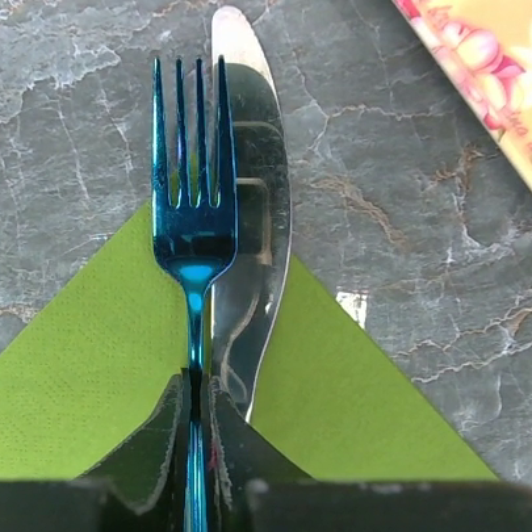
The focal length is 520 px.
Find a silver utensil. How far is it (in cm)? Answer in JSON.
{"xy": [248, 292], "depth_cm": 15.1}
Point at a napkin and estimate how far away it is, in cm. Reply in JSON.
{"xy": [79, 380], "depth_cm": 16.3}
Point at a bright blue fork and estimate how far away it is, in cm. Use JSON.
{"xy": [196, 223], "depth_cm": 14.1}
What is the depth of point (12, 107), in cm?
14.9
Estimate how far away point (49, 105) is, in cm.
14.8
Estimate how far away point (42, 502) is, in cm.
3.4
